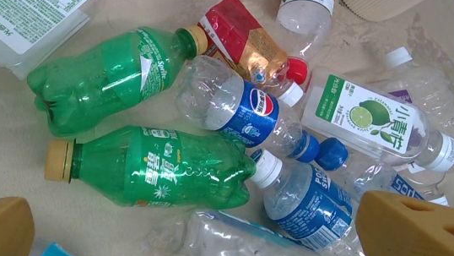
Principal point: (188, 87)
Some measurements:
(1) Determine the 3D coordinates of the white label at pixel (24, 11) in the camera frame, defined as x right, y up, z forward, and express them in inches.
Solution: [-5.2, 2.4, 10.4]
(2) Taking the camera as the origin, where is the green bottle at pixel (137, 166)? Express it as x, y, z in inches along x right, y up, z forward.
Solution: [-1.4, -2.2, 9.0]
